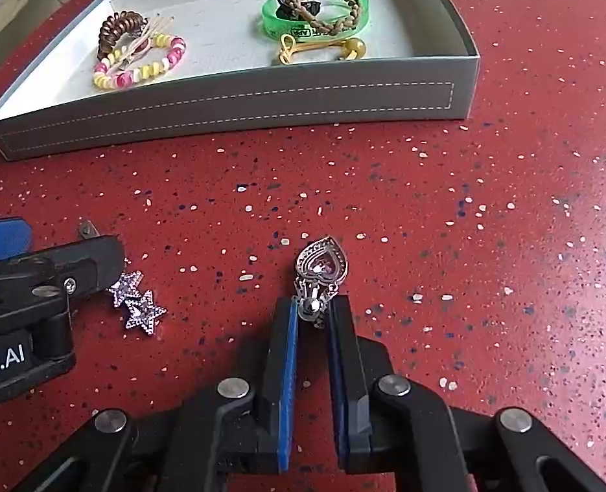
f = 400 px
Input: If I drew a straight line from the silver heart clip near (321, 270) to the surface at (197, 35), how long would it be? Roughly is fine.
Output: Around 9 inches.
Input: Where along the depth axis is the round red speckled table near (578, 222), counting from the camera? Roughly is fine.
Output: Around 5 inches.
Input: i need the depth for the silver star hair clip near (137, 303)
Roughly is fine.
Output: Around 6 inches.
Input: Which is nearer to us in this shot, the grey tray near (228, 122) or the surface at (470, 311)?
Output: The surface at (470, 311).
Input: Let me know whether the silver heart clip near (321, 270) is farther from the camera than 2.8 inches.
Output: Yes.
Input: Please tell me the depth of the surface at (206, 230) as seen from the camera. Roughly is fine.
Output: Around 6 inches.
